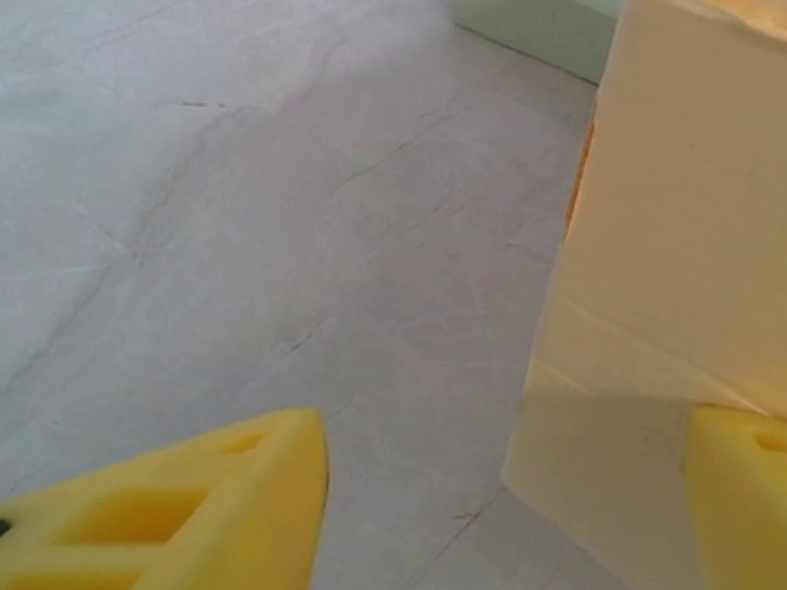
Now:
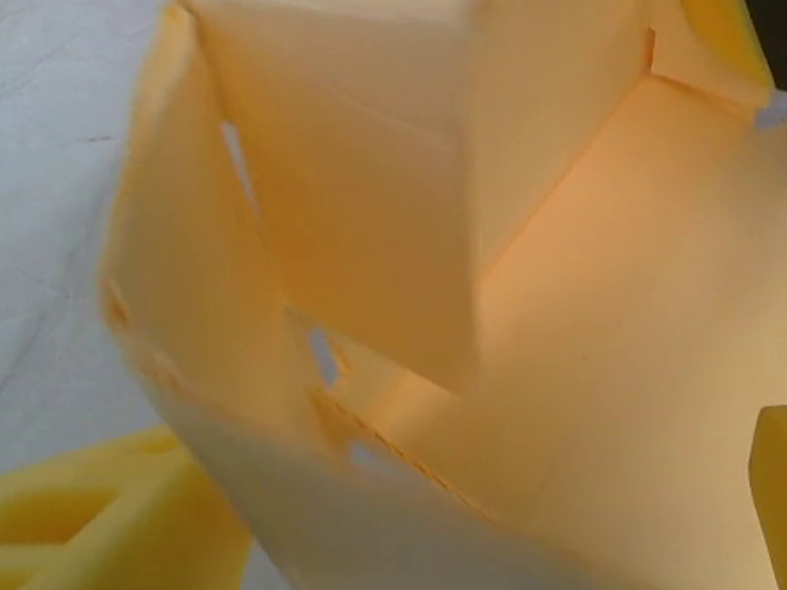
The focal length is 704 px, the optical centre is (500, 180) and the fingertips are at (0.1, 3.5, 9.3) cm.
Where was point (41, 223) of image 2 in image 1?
[122, 176]
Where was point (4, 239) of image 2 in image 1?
[83, 185]
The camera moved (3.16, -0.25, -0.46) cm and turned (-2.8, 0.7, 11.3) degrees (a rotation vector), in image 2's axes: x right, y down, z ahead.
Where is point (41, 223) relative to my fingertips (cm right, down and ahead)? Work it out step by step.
In image 1: (122, 176)
Lens distortion: small
Corrected for the turn = (122, 176) rotated by (2.8, -0.7, -11.3) degrees = (115, 217)
Parallax in x = 115 - 41 = 74 px
Pixels from centre = 115 - 500 = -385 px
Depth = (focal length * move right - pixels from centre * move ahead) / parallax = (704 * 3.16 - (-385) * (-0.46)) / 74 = (2224.64 - 177.1) / 74 = 2047.54 / 74 = 27.7 cm
Right of the camera: about -18.3 cm
Down from the camera: about 1.7 cm
Offset = (right, down, depth) - fingertips = (-18.3, 1.7, 27.7) - (0.1, 3.5, 9.3) = (-18.4, -1.8, 18.4) cm
Is that point where the fingertips would close? no
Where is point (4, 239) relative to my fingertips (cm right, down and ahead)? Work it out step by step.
In image 1: (83, 185)
Lens distortion: small
Corrected for the turn = (83, 185) rotated by (2.8, -0.7, -11.3) degrees = (78, 234)
Parallax in x = 78 - 4 = 74 px
Pixels from centre = 78 - 500 = -422 px
Depth = (focal length * move right - pixels from centre * move ahead) / parallax = (704 * 3.16 - (-422) * (-0.46)) / 74 = (2224.64 - 194.12) / 74 = 2030.52 / 74 = 27.4 cm
Right of the camera: about -19.6 cm
Down from the camera: about 2.3 cm
Offset = (right, down, depth) - fingertips = (-19.6, 2.3, 27.4) - (0.1, 3.5, 9.3) = (-19.7, -1.2, 18.1) cm
Is that point where the fingertips would close? no
